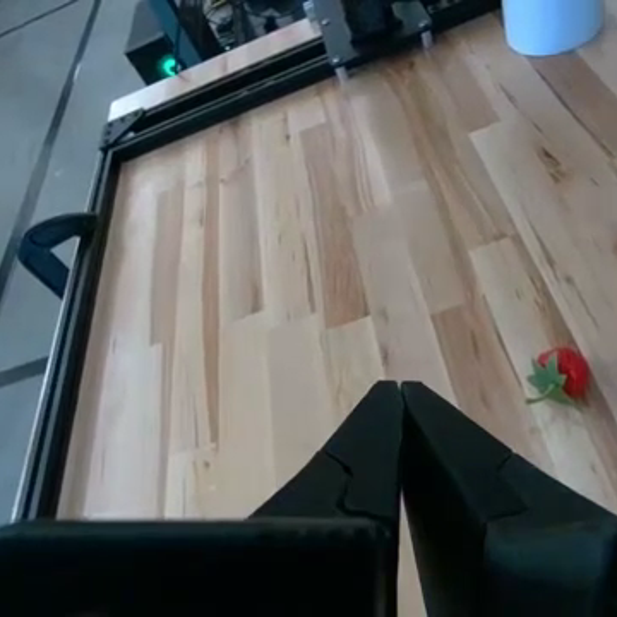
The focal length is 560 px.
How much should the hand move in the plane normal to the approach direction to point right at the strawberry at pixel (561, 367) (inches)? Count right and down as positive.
[+4.6, +3.7]

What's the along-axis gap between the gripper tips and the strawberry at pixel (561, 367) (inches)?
8.6

